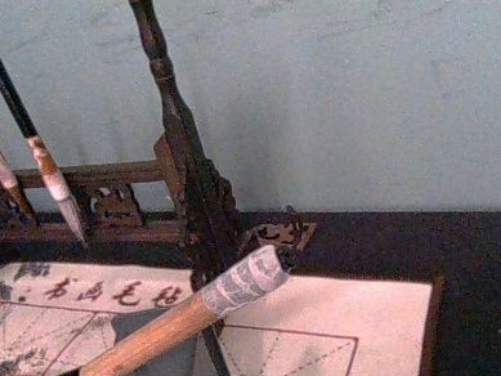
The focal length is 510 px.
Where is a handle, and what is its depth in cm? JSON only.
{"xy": [260, 273], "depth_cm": 16.7}
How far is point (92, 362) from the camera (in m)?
0.225
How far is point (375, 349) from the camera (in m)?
0.294
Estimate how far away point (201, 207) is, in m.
0.316
